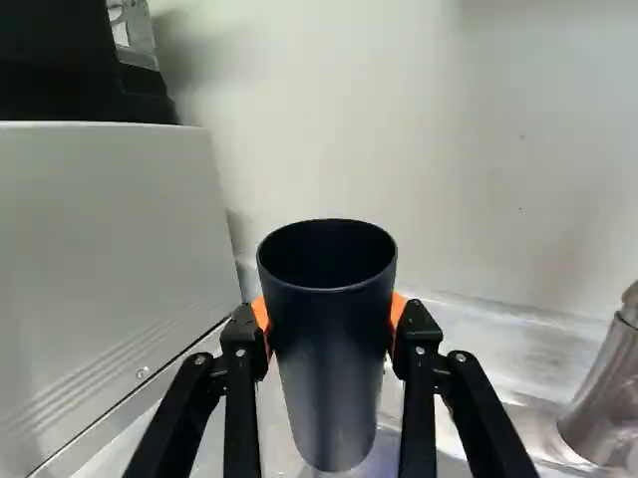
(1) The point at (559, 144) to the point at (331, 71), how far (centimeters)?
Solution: 27.4 cm.
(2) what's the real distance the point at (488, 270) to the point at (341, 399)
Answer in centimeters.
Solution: 28.9 cm.
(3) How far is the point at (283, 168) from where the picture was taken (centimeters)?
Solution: 38.1 cm.
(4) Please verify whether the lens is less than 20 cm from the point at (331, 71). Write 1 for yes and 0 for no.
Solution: 0
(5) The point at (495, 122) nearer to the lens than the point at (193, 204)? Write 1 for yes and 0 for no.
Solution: 1
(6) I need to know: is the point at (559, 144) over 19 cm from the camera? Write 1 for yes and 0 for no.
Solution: 1
